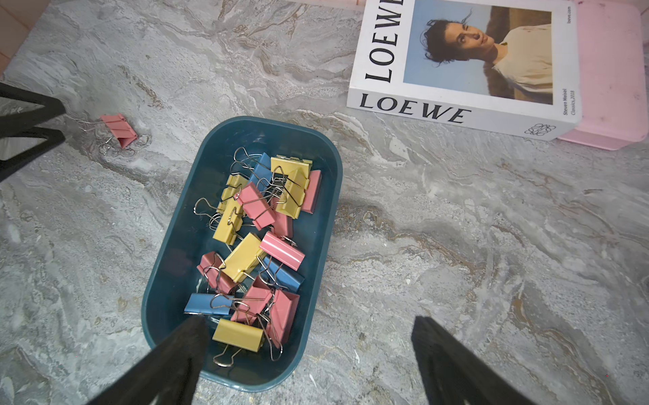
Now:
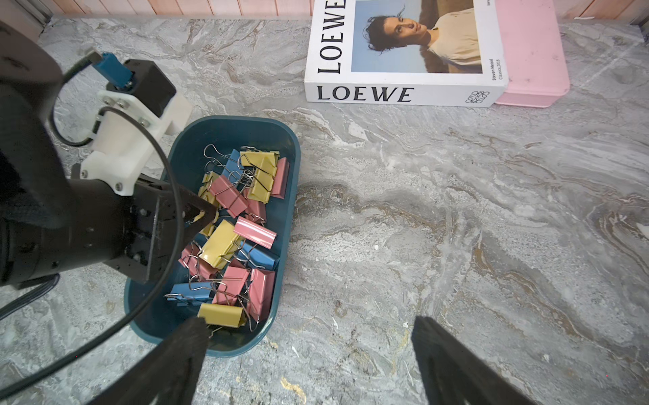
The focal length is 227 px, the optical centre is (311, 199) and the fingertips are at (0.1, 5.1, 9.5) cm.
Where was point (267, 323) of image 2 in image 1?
[294, 361]
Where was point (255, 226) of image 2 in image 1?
[282, 243]
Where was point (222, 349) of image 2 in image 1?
[248, 382]
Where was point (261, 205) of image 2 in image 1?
[289, 219]
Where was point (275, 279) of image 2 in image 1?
[299, 304]
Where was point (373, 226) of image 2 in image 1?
[407, 257]
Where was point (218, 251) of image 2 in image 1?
[241, 266]
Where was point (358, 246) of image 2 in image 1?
[388, 277]
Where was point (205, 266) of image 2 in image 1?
[226, 279]
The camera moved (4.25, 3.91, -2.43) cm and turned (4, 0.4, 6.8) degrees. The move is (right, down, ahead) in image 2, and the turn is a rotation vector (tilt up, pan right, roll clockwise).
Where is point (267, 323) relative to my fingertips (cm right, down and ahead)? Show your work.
Match in image 1: (294, 361)
Lens distortion: small
Without the rotation = (294, 361) rotated by (-4, -0.4, -6.8) degrees = (313, 387)
Disparity in y = 387 - 323 = 64 px
Pixels from centre = 387 - 199 = 188 px
Depth = (focal length * move down - pixels from centre * move ahead) / disparity = (227 * 3.91 - 188 * (-2.43)) / 64 = (887.57 - (-456.84)) / 64 = 1344.41 / 64 = 21.0 cm
Right of the camera ~ -4.1 cm
Down from the camera ~ 10.7 cm
Offset = (right, down, depth) - fingertips = (-4.1, 10.7, 21.0) - (0.1, 5.1, 9.5) = (-4.2, 5.6, 11.5) cm
Between the fingers? no
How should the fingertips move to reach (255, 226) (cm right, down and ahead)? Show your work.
Match in image 1: (282, 243)
Lens distortion: small
Without the rotation = (282, 243) rotated by (-4, -0.4, -6.8) degrees = (286, 263)
Disparity in y = 263 - 226 = 37 px
Pixels from centre = 263 - 199 = 64 px
Depth = (focal length * move down - pixels from centre * move ahead) / disparity = (227 * 3.91 - 64 * (-2.43)) / 37 = (887.57 - (-155.52)) / 37 = 1043.09 / 37 = 28.2 cm
Right of the camera ~ -7.0 cm
Down from the camera ~ 3.0 cm
Offset = (right, down, depth) - fingertips = (-7.0, 3.0, 28.2) - (0.1, 5.1, 9.5) = (-7.1, -2.1, 18.7) cm
Between the fingers? no
